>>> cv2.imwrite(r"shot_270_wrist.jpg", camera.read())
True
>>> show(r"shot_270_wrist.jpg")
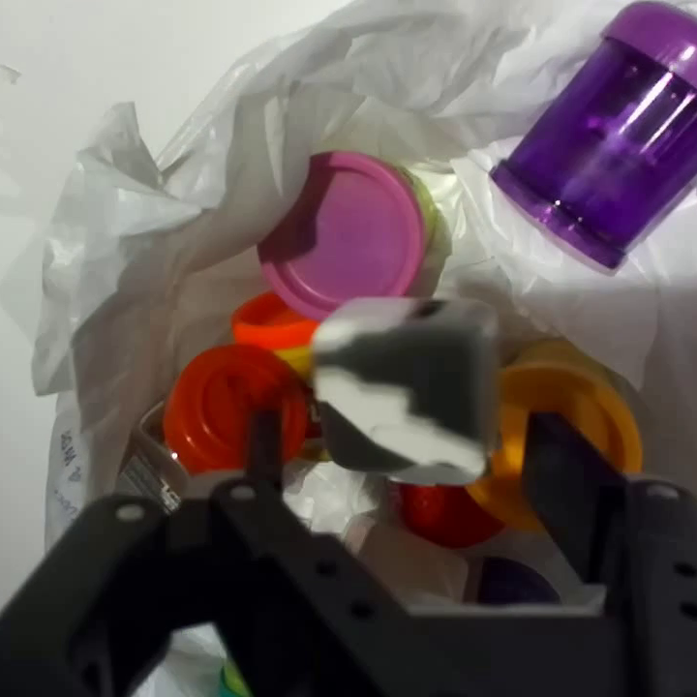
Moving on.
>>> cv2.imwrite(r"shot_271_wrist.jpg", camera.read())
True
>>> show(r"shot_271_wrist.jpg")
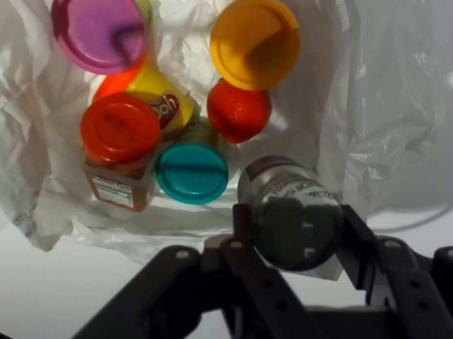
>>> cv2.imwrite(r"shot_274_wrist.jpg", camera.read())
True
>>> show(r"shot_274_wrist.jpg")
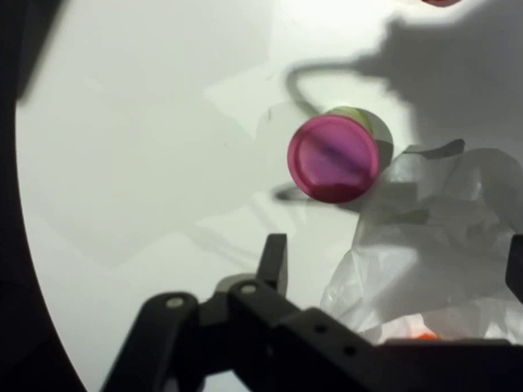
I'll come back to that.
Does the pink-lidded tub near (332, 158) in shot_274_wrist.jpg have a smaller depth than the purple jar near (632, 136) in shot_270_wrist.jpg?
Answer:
no
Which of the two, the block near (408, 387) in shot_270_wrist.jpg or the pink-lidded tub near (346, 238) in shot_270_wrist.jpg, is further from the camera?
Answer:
the pink-lidded tub
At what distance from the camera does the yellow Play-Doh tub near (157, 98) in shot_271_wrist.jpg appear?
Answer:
23.3 centimeters
